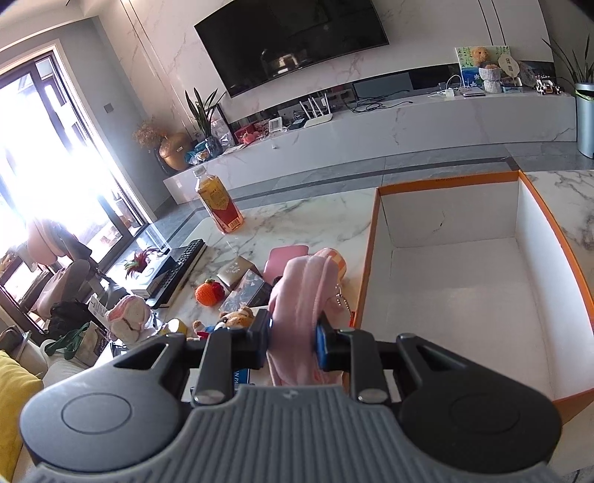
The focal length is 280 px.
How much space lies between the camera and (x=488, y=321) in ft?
0.845

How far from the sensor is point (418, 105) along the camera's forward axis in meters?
1.302

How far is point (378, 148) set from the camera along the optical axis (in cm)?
157.7

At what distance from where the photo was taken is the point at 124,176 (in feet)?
7.208

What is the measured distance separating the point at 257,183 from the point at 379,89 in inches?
44.42

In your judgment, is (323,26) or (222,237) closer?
(222,237)

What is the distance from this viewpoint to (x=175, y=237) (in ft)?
6.477

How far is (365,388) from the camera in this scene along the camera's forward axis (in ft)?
0.198

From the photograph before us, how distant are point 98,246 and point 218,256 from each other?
7.542 feet

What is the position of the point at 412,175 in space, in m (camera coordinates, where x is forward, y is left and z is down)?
(1.326, -0.623, -0.391)

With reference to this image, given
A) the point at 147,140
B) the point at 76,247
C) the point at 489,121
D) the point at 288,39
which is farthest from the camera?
the point at 147,140

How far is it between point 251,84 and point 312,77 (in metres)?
0.436

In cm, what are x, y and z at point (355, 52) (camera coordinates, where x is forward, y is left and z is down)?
(134.9, -38.0, -120.2)

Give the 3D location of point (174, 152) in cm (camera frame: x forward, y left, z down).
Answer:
(214.1, 101.4, -84.0)

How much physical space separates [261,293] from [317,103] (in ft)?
5.474

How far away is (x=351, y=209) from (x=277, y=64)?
1.527 metres

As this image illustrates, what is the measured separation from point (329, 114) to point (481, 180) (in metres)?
1.575

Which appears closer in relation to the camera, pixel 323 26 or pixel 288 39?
pixel 323 26

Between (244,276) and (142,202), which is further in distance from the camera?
(142,202)

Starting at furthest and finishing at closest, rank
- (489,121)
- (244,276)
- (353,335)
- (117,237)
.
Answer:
1. (117,237)
2. (489,121)
3. (244,276)
4. (353,335)

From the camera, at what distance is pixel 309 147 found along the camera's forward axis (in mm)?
1738

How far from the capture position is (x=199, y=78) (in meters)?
1.834

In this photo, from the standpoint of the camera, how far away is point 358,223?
506mm
